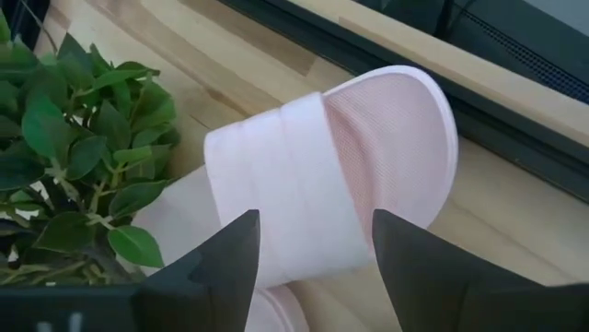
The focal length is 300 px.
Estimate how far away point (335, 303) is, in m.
0.203
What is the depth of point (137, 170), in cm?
20.3
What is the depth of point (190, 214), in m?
0.225
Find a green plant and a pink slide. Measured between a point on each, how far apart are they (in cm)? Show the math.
Green plant: at (115, 118), depth ≈ 19.0 cm
Pink slide: at (346, 153), depth ≈ 15.2 cm
Gap across the image ≈ 14.2 cm
Depth gap = 19.0 - 15.2 = 3.8 cm
Distance = sqrt(gap across the image^2 + depth gap^2) = sqrt(14.2^2 + 3.8^2) = 14.7 cm
